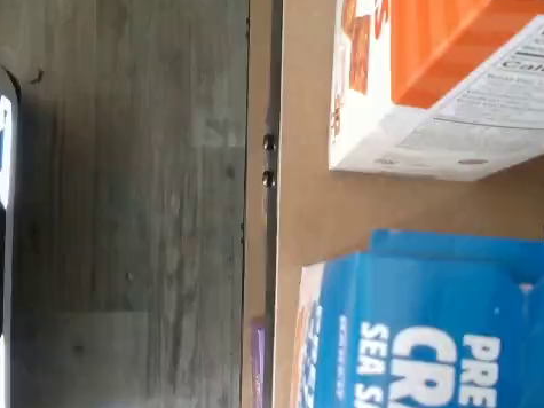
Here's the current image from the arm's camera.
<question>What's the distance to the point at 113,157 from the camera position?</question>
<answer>around 105 cm</answer>
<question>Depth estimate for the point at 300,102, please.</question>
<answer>around 33 cm</answer>
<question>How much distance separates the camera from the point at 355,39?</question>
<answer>around 26 cm</answer>
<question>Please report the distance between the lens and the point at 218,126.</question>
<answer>around 107 cm</answer>
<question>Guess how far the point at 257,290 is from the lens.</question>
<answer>around 97 cm</answer>
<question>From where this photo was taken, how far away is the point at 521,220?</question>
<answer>around 33 cm</answer>
